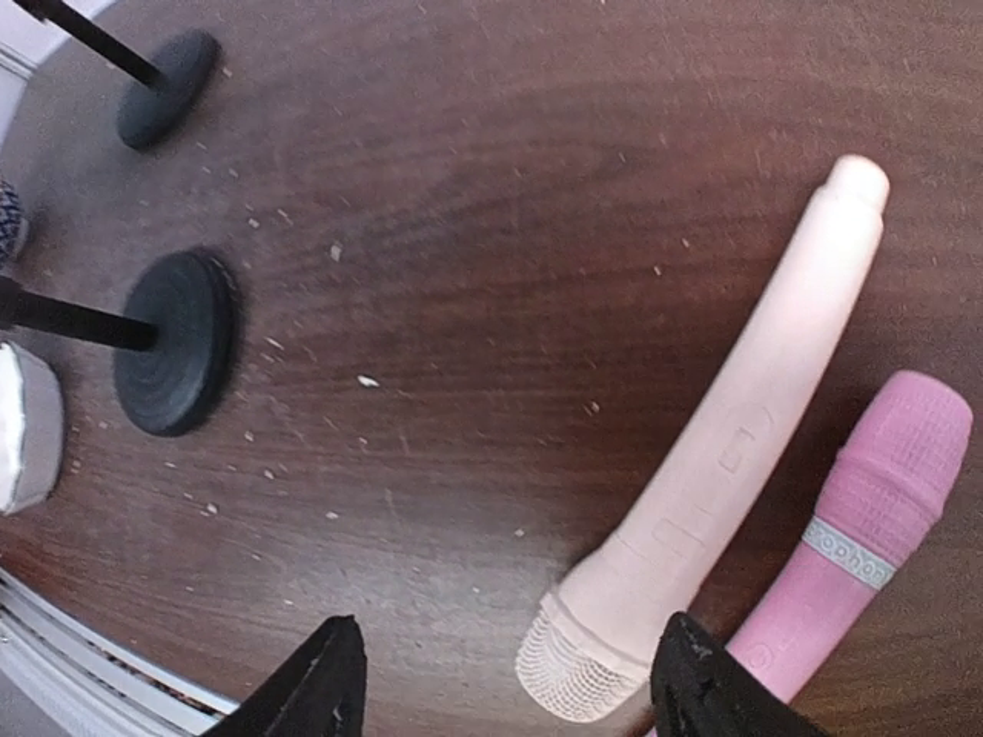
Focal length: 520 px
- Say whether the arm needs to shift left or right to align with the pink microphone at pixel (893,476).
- The answer is right.
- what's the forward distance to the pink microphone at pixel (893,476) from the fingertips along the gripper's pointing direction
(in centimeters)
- Close to 4.5 cm.
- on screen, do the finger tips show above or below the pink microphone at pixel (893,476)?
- In the image, the finger tips are below the pink microphone at pixel (893,476).
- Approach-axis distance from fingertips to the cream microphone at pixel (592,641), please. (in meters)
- That'd be 0.035 m.
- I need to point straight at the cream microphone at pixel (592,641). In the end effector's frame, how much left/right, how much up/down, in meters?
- Go 0.027 m to the right and 0.049 m down.
